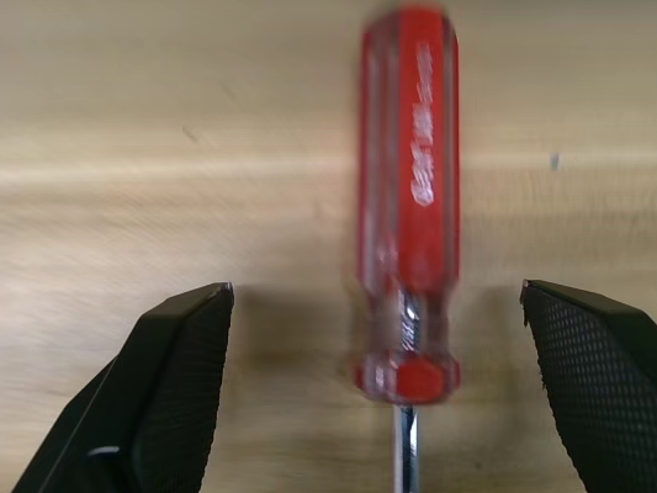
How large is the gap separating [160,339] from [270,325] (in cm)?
3.9

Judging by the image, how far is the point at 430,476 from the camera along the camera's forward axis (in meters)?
0.103

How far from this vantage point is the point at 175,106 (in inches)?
4.57

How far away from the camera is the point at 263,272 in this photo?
0.110m

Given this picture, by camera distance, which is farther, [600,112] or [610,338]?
[600,112]

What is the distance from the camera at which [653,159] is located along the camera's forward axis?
0.119 metres

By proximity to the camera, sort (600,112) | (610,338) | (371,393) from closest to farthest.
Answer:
(610,338)
(371,393)
(600,112)

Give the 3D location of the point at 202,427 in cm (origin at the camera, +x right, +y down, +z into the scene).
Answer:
(-2.1, 3.0, 8.0)

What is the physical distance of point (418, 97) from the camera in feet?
0.337

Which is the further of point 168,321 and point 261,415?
point 261,415

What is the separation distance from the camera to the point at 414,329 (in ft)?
0.319

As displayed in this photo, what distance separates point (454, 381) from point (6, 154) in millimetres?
111

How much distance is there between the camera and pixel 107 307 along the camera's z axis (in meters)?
0.108

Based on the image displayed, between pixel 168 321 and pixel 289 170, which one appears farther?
pixel 289 170

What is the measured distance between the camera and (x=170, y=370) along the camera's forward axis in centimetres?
6.8

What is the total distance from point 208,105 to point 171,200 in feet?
0.080

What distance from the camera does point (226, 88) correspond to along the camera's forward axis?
0.117m

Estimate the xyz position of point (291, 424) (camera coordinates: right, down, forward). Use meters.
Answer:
(-0.008, 0.038, 0.104)

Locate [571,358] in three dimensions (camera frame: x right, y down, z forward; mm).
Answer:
(42, 19, 82)

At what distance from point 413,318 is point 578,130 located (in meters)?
0.066

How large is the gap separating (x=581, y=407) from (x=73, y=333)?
0.102 meters

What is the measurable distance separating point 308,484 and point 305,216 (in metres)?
0.059

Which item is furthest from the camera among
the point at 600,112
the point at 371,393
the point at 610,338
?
the point at 600,112
